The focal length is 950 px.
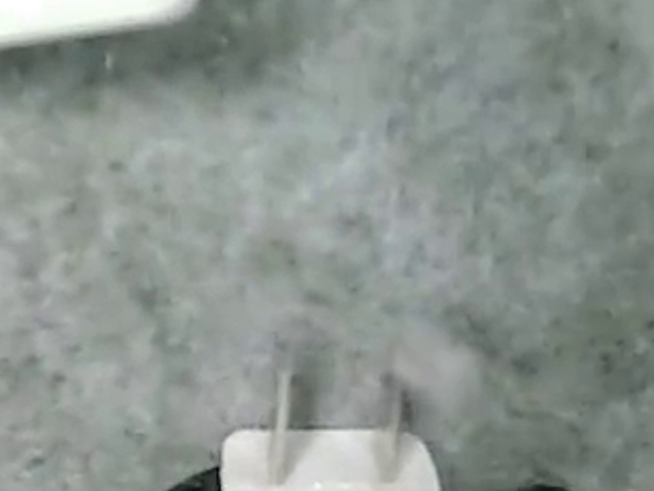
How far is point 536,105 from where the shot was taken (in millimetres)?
106

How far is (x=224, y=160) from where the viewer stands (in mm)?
103

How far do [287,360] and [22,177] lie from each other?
0.035 meters

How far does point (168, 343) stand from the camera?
0.357ft

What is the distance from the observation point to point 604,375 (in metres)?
0.118

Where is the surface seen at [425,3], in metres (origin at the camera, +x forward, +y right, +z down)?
(0.101, 0.010, -0.024)

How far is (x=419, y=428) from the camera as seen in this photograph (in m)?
0.117

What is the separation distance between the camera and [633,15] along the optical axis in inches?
4.10

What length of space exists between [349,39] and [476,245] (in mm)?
27

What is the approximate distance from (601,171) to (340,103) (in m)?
0.031

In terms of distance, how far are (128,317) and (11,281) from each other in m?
0.013

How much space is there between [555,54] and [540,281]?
1.01 inches

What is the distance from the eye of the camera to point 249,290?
0.108 meters

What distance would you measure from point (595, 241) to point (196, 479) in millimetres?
55

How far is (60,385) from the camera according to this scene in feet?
0.357

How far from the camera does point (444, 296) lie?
11.1 centimetres

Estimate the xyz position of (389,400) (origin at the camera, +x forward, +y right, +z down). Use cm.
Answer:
(11.5, 0.8, 1.9)

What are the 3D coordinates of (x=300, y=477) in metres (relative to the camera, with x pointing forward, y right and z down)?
(0.109, -0.003, 0.027)
